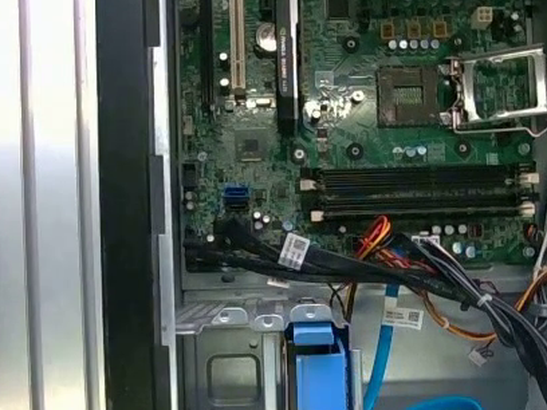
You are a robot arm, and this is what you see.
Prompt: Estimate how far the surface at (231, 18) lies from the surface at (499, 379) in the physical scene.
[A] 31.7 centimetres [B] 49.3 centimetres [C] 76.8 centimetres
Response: [A]

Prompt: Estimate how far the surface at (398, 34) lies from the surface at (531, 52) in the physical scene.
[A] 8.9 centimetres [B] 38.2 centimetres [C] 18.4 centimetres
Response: [A]

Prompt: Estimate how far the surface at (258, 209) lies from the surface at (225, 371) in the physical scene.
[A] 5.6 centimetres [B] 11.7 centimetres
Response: [B]

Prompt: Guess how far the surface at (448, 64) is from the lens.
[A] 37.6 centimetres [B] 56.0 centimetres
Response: [A]

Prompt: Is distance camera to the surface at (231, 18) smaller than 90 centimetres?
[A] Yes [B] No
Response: [A]

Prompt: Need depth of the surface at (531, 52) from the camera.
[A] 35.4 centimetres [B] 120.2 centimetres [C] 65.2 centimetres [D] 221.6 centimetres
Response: [A]

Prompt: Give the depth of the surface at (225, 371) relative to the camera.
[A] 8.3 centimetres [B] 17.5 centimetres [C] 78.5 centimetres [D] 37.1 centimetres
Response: [D]

